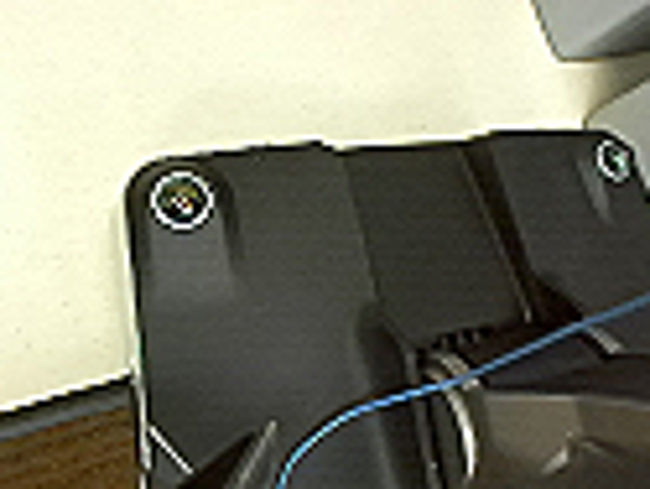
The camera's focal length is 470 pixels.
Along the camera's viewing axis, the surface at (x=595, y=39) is 0.887 meters out.
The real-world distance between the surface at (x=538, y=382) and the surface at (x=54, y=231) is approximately 0.636 meters.
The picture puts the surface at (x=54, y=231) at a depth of 0.669 meters.
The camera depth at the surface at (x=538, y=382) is 0.353 meters.
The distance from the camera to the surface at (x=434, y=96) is 0.885 meters.
